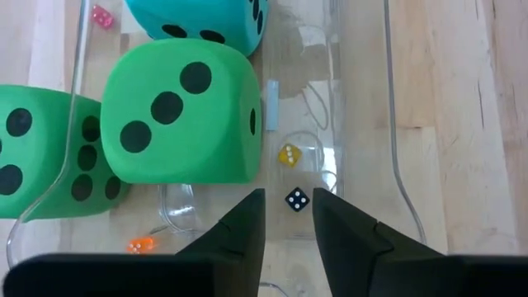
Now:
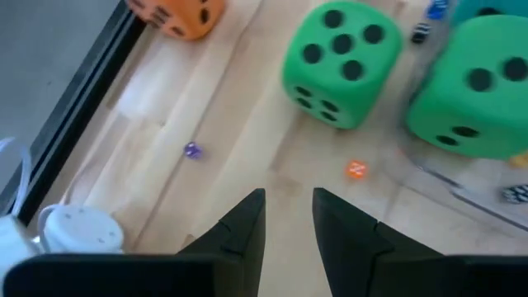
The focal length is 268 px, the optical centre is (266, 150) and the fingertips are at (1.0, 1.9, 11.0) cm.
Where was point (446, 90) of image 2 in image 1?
[112, 166]
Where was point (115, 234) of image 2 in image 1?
out of view
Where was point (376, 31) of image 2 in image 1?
[22, 117]
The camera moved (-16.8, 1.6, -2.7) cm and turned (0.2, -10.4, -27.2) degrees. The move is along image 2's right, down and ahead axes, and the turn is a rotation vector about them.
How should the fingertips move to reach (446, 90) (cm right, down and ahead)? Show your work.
Match in image 1: (112, 166)
Lens distortion: small
Corrected for the turn = (112, 166) rotated by (-0.2, 10.4, 27.2) degrees = (178, 110)
Shift in x = 178 − 446 = -268 px
Pixels from centre = 178 − 266 = -88 px
Depth = (focal length × move right − pixels from centre × move ahead) / shift = (268 × (-16.8) − (-88) × (-2.7)) / (-268) = (-4502.4 − 237.6) / (-268) = -4740 / (-268) = 17.7 cm
Right of the camera ≈ 12.1 cm
Down from the camera ≈ -4.0 cm
Offset = (right, down, depth) − fingertips = (12.1, -4.0, 17.7) − (1.0, 1.9, 11.0) = (11.1, -5.9, 6.7) cm
Is that point where the fingertips would close? no
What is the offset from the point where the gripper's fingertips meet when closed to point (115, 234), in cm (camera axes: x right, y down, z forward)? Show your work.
Match in image 1: out of view, so can't triangulate
Estimated depth ≈ 26.9 cm
Right of the camera ≈ -15.3 cm
Down from the camera ≈ 8.5 cm
Offset = (right, down, depth) − fingertips = (-15.3, 8.5, 26.9) − (1.0, 1.9, 11.0) = (-16.3, 6.6, 15.9) cm
Is that point where the fingertips would close? no
